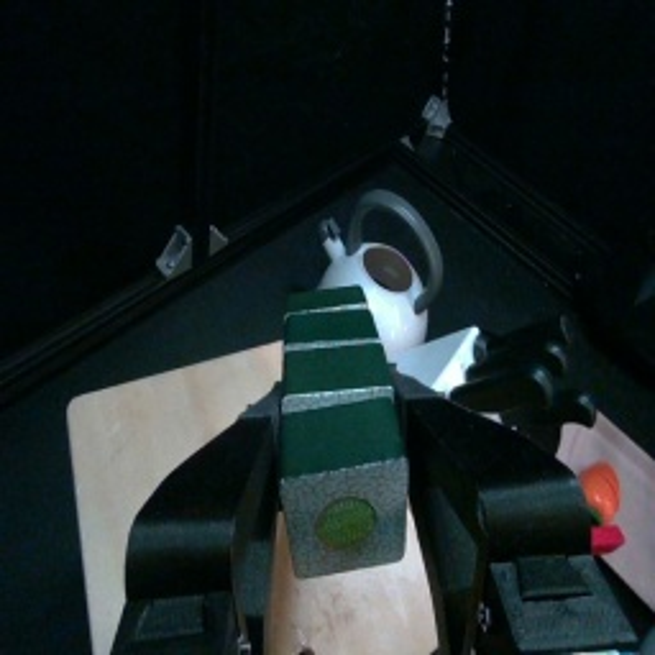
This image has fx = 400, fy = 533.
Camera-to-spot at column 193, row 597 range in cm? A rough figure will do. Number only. 7
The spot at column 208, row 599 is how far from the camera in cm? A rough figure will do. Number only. 7
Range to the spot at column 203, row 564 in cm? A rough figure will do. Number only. 7
